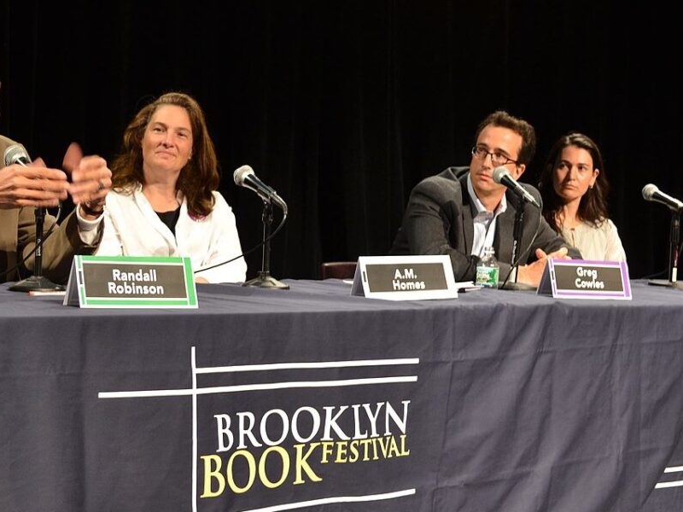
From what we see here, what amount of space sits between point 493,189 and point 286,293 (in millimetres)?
1166

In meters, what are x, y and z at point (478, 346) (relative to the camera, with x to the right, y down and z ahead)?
(0.27, 0.18, 2.01)

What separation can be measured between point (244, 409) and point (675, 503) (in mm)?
1103

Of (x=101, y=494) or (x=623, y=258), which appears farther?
(x=623, y=258)

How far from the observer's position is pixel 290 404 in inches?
69.5

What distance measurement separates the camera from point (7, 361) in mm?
1485

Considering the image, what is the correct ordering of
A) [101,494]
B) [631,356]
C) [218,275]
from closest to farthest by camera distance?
1. [101,494]
2. [631,356]
3. [218,275]

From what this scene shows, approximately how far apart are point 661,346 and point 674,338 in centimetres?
5

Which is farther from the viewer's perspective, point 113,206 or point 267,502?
point 113,206

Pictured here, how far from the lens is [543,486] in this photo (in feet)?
6.84

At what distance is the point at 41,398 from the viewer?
1.51 metres

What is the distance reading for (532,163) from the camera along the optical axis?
520 cm

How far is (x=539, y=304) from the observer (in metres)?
2.11

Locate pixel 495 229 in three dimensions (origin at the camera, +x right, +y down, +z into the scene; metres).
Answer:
(0.47, -0.08, 3.17)

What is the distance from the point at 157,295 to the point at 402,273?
23.4 inches

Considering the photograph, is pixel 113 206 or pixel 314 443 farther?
pixel 113 206

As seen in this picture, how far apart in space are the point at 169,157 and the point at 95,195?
2.87 ft

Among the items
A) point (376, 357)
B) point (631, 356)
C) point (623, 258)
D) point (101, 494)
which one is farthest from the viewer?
point (623, 258)

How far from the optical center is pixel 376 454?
6.10 ft

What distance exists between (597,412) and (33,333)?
3.99ft

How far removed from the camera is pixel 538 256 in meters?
2.95

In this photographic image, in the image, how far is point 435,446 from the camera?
6.38 ft

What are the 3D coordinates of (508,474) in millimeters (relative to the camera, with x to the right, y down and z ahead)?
(329, 430, 2043)
